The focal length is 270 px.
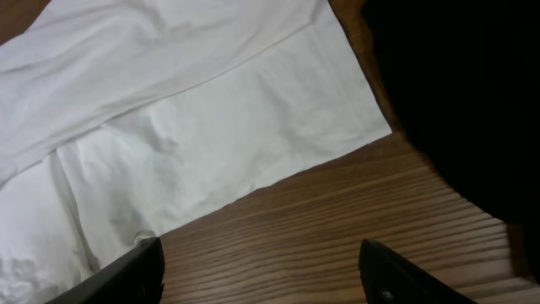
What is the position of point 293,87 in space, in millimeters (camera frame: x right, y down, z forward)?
(26, -64, 276)

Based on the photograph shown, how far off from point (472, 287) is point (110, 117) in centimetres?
43.0

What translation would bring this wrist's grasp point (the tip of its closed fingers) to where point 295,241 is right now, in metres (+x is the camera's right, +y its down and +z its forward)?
(0.031, 0.063, 0.202)

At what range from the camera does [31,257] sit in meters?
0.39

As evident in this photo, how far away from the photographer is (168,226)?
1.084 ft

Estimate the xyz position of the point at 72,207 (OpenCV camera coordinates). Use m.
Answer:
(-0.257, 0.074, 0.359)

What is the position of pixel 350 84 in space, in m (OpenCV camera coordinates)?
(0.080, -0.065, 0.263)

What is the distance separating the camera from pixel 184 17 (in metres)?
0.29

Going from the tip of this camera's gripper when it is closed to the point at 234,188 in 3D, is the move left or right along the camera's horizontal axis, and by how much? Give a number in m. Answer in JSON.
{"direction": "left", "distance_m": 0.036}

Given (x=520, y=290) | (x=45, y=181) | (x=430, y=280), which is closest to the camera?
(x=430, y=280)

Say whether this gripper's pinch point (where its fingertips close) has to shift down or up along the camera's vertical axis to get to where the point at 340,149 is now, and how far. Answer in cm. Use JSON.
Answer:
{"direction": "up", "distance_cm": 3.7}

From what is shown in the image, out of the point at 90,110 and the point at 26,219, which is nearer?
the point at 90,110

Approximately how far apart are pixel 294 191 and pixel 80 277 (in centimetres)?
32.5

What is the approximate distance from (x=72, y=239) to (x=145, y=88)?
0.23 m

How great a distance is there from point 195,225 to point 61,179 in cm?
19.6

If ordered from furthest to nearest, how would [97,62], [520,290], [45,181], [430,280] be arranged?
1. [45,181]
2. [97,62]
3. [520,290]
4. [430,280]

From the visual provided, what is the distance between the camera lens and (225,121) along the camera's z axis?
0.30 metres

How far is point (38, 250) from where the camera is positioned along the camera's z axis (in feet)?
1.26

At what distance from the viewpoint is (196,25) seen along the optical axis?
28.8cm

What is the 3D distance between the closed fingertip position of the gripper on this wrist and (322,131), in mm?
196

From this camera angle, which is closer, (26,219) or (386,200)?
(386,200)

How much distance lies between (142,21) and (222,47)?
100mm

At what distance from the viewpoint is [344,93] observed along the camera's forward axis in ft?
0.87

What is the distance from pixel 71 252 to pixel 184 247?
0.571ft

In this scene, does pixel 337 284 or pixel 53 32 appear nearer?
pixel 337 284

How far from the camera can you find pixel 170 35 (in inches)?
11.65

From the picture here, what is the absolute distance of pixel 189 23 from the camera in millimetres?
289
